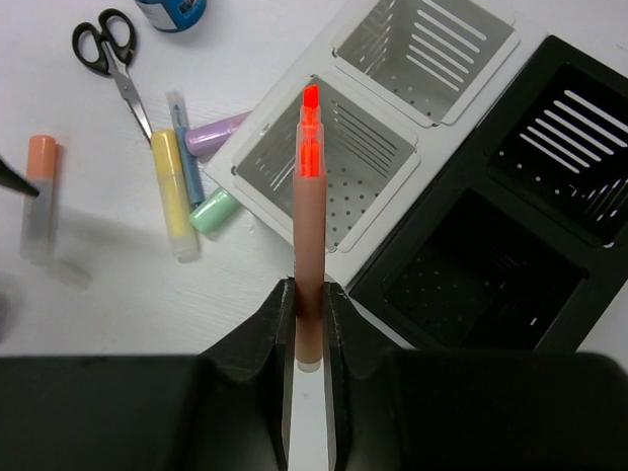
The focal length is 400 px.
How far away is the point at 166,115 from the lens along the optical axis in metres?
0.380

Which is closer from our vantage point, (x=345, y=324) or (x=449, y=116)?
(x=345, y=324)

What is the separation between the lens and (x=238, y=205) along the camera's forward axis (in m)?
0.352

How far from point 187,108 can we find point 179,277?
0.526 ft

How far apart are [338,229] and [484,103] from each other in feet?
0.472

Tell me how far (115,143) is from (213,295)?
0.582 ft

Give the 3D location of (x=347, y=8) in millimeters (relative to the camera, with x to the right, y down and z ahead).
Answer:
(20, -136, 237)

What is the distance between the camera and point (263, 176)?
0.878ft

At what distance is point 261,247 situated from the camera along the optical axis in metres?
0.352

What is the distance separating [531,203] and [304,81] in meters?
0.142

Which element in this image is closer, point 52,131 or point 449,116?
point 449,116

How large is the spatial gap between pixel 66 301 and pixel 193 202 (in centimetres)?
15.1

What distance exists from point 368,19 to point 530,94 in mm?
103

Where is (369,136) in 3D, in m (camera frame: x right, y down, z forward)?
(0.035, -0.064, 0.256)

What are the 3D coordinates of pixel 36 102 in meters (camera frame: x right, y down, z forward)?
(-0.280, -0.134, 0.394)

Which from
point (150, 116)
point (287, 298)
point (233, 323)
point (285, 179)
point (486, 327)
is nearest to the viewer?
point (287, 298)

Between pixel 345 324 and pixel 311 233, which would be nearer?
pixel 345 324

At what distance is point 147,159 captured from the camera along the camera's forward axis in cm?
37.4

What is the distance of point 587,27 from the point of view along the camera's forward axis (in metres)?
0.357

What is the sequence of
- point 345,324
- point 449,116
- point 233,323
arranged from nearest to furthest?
1. point 345,324
2. point 449,116
3. point 233,323

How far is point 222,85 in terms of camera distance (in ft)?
1.245

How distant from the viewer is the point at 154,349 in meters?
0.346

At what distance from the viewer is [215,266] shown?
353mm
